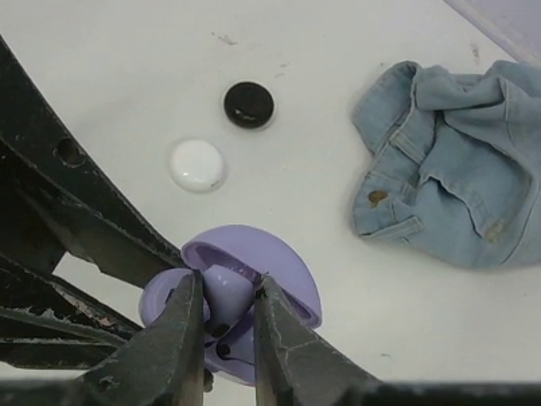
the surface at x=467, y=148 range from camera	524 millimeters
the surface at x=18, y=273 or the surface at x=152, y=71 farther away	the surface at x=152, y=71
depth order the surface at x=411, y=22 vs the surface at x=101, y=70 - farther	the surface at x=411, y=22
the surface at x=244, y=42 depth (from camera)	563 millimeters
